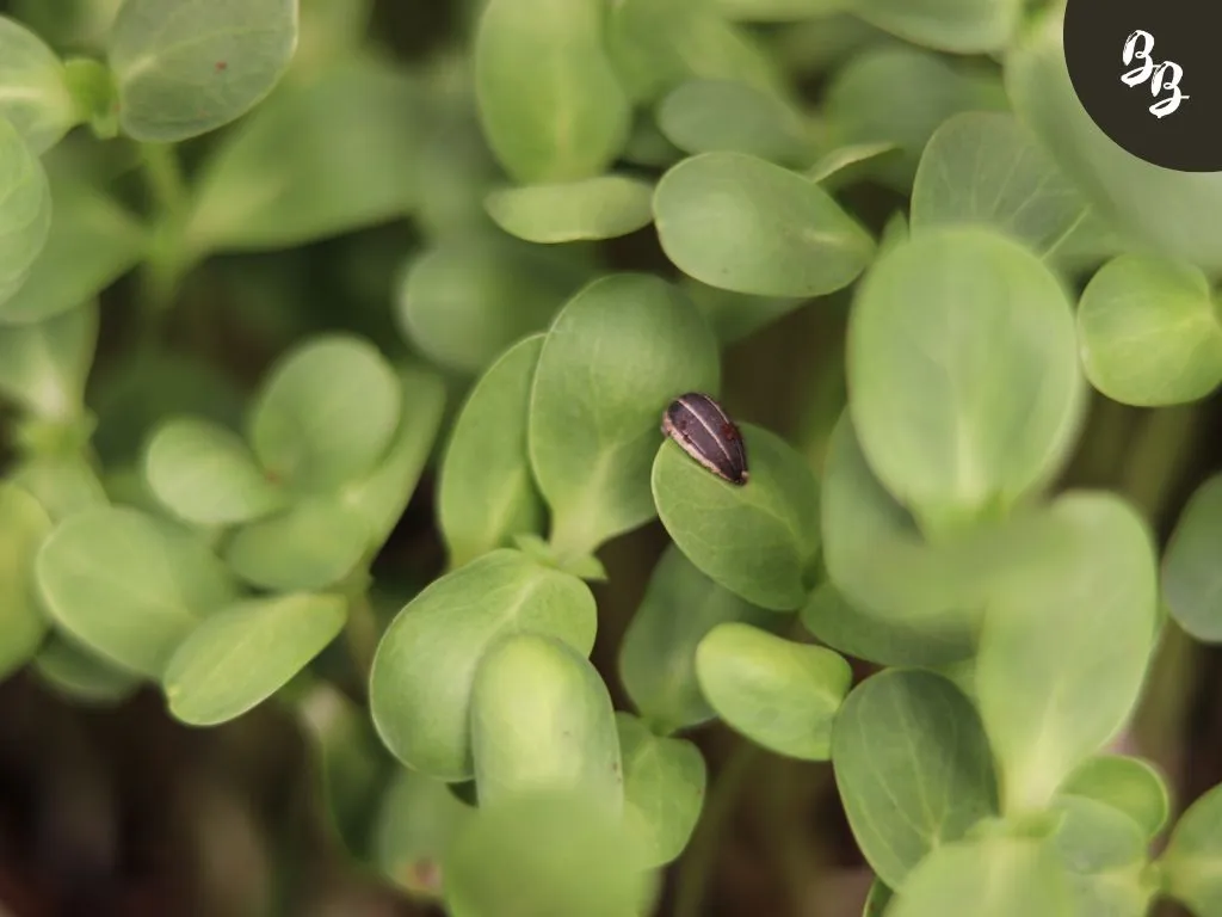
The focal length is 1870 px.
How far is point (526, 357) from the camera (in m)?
0.172
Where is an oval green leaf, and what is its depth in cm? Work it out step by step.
Position in the image: (1067, 650)
Edges: (1013, 811), (1118, 500)
Size in the image = sqrt((1118 - 1013)**2 + (811 - 500)**2) = 328 px
Real size ~ 2.5 cm
Distance from the camera = focal length * real size / size in the image = 1870 * 2.5 / 328 = 14.3 cm
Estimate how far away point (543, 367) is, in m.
0.168
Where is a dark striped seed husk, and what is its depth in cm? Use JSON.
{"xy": [708, 436], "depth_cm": 16.5}
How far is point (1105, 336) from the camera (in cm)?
16.5
